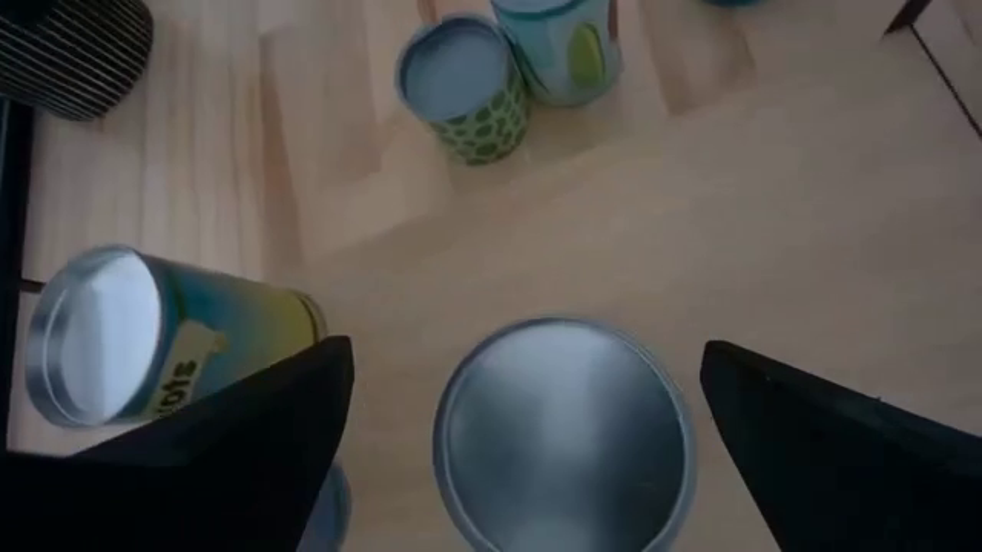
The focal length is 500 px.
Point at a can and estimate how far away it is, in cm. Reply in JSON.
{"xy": [560, 31], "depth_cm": 22.8}
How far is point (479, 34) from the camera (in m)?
0.253
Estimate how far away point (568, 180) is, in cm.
24.1
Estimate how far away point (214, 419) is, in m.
0.067
